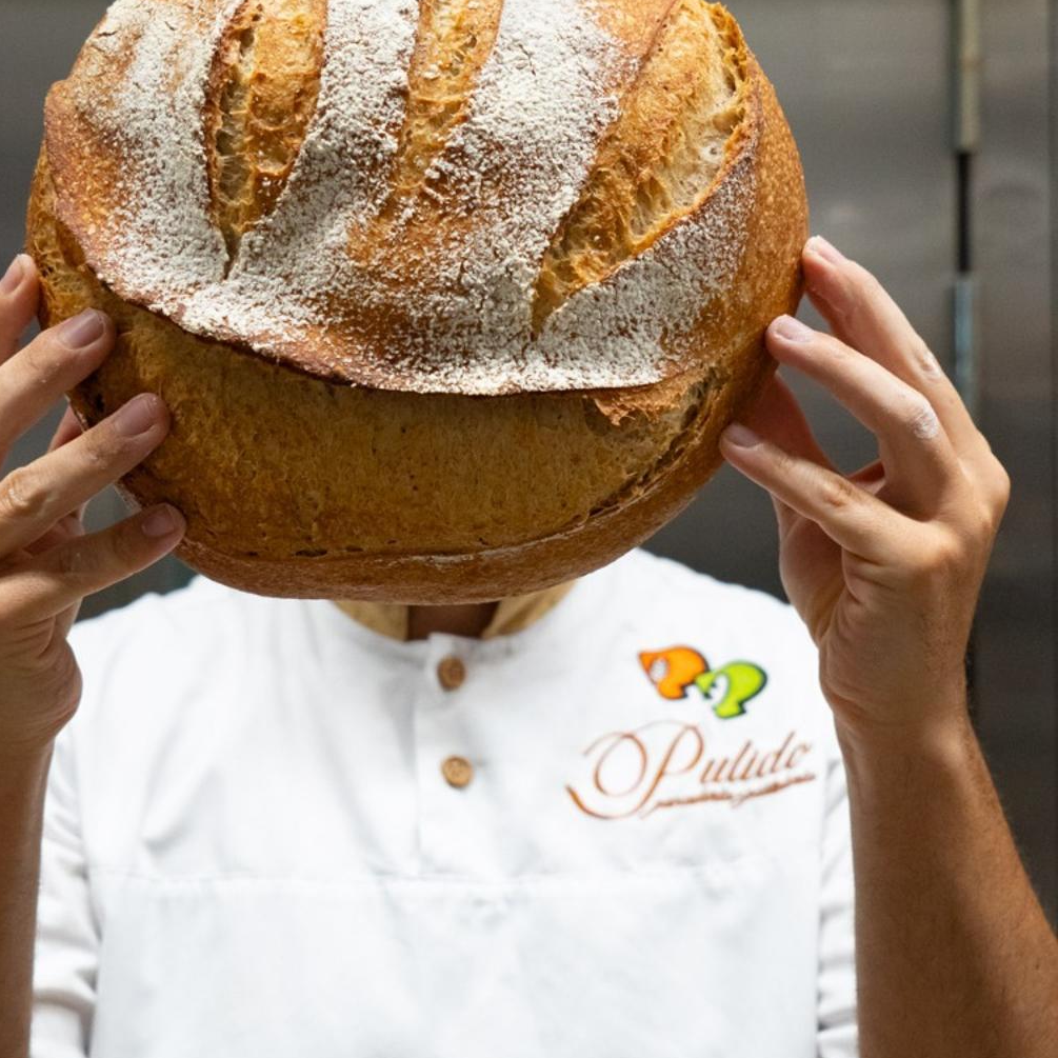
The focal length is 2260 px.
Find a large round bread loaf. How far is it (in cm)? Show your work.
Pixel: (419, 233)
Edges: (96, 32), (729, 415)
Apparent span = √((729 - 96)² + (415 - 32)²) = 740 px
Actual span ≈ 26.5 cm
Distance from the camera = focal length · actual span / apparent span = 2260 · 26.5 / 740 = 80.9 cm
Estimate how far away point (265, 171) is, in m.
0.804
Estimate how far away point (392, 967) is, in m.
1.160
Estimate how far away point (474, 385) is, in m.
0.782
